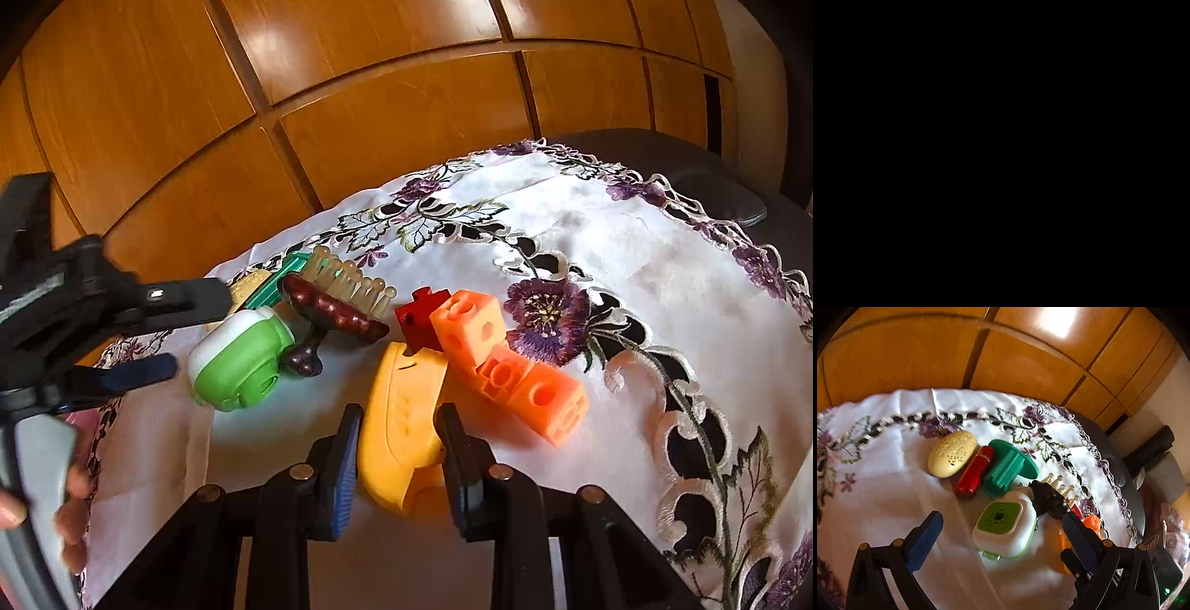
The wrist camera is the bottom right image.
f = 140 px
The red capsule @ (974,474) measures 0.9 inches across.
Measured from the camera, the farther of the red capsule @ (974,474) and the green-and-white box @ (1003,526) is the red capsule.
